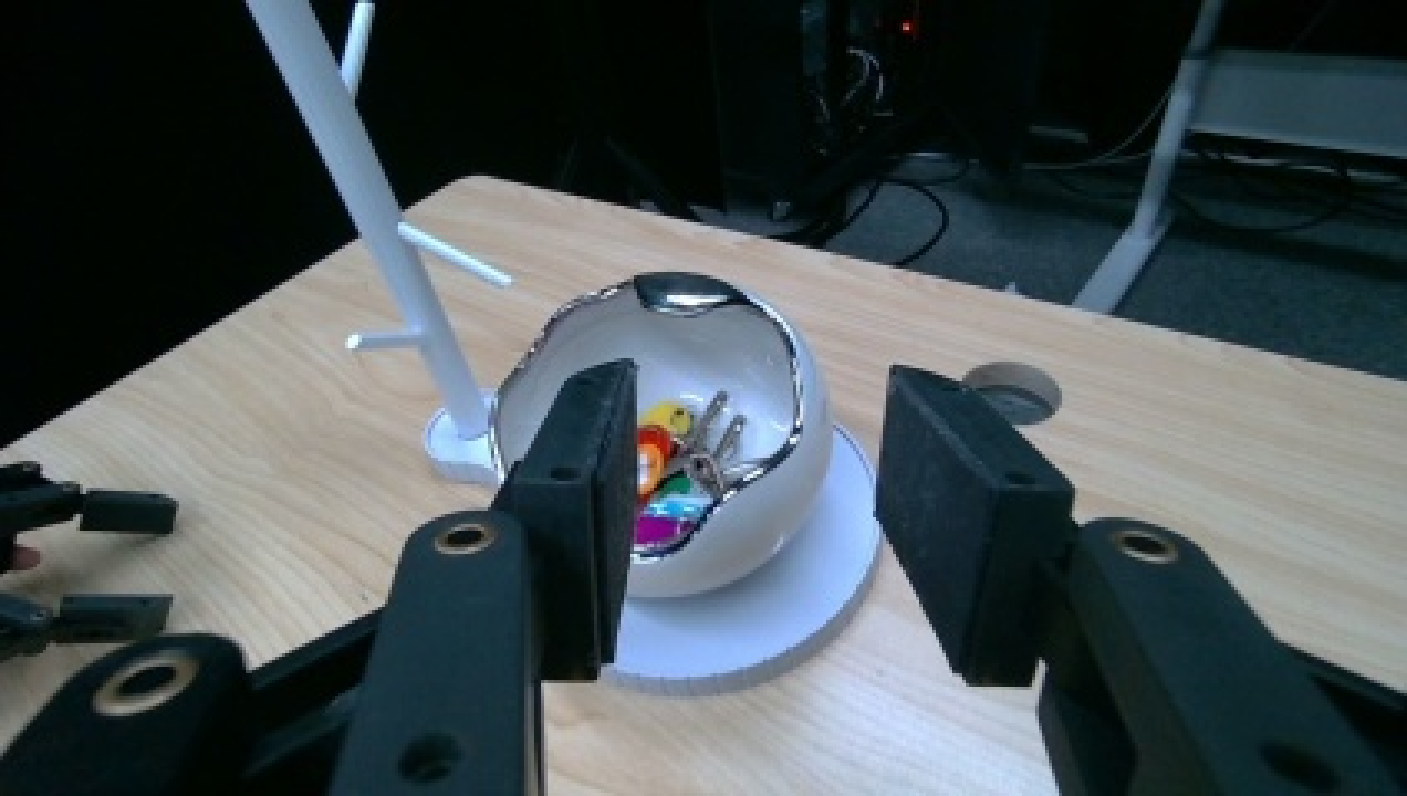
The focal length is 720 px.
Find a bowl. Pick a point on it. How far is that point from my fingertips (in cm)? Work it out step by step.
Where the fingertips would meet: at (758, 453), depth ≈ 11.2 cm
Bowl: at (731, 389), depth ≈ 34.6 cm
Ahead = object depth − fingertip depth = 34.6 − 11.2 = 23.4 cm
Right of the fingertips ≈ 0.6 cm
Down from the fingertips ≈ -1.3 cm
Total distance = √(ahead² + right² + down²) = √(23.4² + 0.6² + (-1.3)²) = 23.4 cm
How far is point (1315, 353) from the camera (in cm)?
126.5
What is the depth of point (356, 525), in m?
0.379
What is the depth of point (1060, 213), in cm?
168.5
